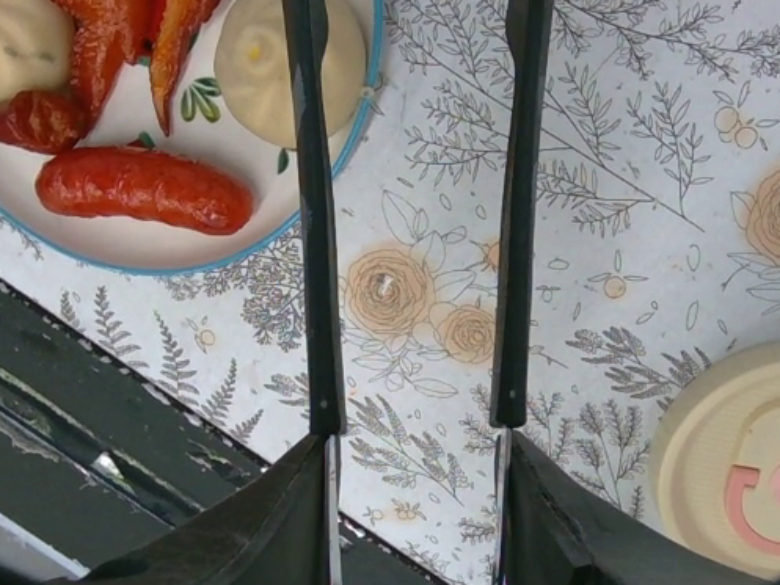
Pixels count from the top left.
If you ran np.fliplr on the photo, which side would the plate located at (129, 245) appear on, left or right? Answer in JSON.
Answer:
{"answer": "right"}
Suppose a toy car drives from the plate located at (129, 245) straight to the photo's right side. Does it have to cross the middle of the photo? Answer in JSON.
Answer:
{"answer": "yes"}
